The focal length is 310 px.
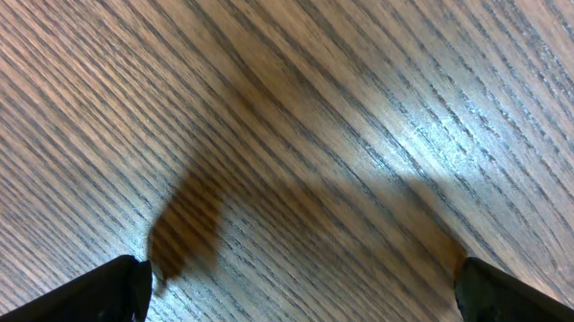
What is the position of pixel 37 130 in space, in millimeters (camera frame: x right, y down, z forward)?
(-75, -9, 95)

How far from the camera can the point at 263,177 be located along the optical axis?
0.301 feet

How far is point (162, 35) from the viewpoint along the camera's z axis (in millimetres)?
86

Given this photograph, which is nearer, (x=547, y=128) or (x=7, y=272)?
(x=547, y=128)

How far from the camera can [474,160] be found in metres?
0.09

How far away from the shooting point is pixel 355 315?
10.0 centimetres

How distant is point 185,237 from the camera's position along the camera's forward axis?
97 millimetres

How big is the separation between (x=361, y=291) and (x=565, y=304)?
0.06m

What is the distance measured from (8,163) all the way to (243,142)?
75 millimetres

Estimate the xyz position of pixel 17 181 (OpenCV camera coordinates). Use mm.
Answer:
(-85, 7, 99)

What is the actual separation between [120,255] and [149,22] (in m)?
0.07

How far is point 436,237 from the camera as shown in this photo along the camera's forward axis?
0.09 m

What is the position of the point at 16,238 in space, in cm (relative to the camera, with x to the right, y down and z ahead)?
(-8.9, 2.5, 10.3)

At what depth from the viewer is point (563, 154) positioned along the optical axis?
0.09m

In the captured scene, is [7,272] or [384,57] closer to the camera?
[384,57]

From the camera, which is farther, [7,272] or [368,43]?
[7,272]

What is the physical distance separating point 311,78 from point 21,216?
0.335ft

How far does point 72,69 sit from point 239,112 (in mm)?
50

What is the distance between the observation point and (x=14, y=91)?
0.307 ft

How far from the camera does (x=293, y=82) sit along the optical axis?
86mm

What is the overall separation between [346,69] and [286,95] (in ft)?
0.06
